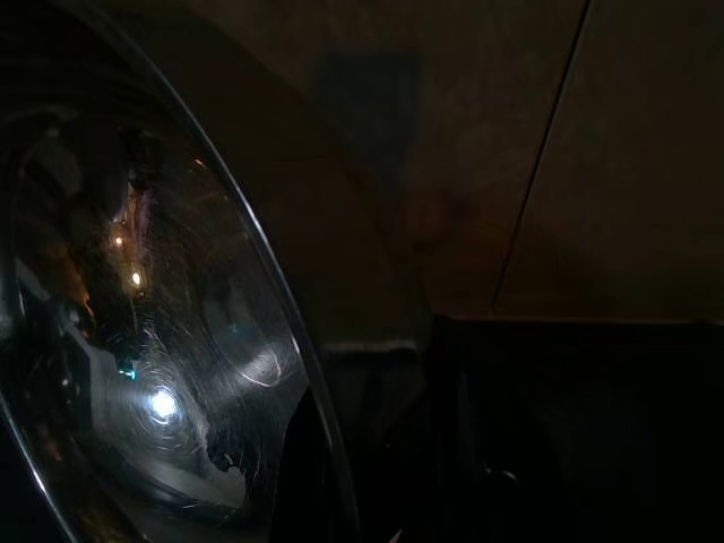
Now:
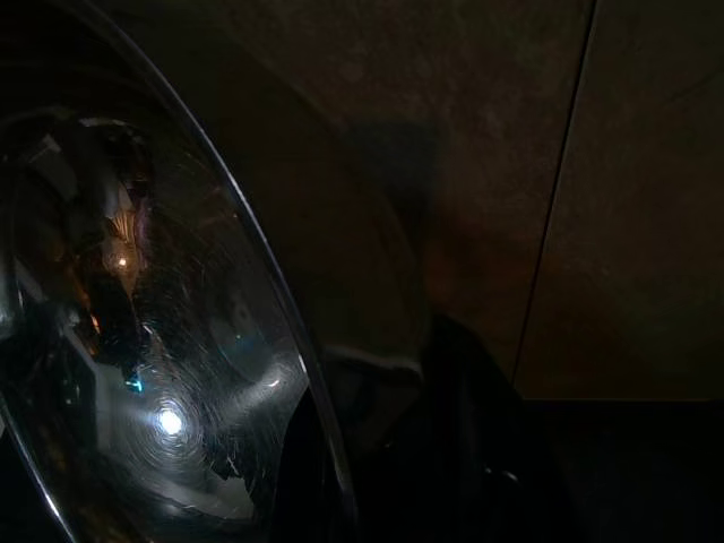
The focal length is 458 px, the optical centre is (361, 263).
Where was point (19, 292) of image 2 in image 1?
moved
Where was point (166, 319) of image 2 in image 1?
moved
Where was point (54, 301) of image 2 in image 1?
moved
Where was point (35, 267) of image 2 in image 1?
moved
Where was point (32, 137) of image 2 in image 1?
moved
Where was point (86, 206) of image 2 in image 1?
moved
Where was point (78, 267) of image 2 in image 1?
moved
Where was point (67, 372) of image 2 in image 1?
moved
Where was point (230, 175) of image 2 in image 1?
on the gripper
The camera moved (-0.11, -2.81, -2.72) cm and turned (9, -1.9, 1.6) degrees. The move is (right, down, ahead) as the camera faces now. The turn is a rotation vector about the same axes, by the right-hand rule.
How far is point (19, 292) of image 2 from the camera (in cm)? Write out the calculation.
Same point in image 1: it moved, so can't triangulate
Depth by eye ≈ 15.9 cm
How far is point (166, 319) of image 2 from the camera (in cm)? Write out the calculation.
Same point in image 1: it moved, so can't triangulate
Depth by eye ≈ 15.8 cm
